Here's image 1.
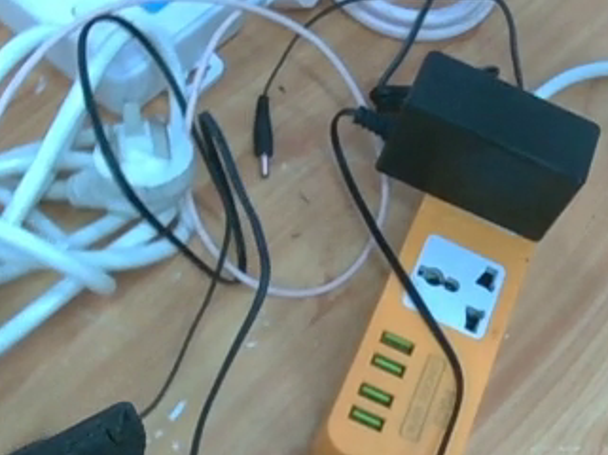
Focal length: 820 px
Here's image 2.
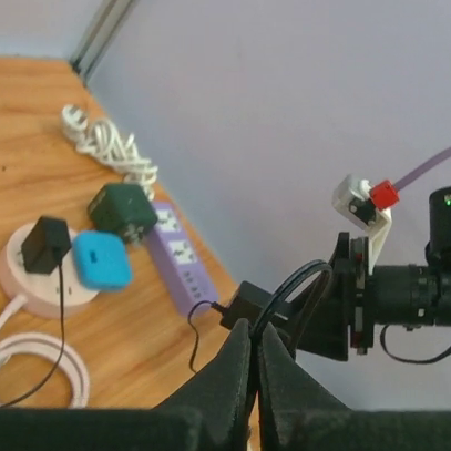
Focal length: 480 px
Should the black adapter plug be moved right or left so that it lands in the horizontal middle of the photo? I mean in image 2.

right

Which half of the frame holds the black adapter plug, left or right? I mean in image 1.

right

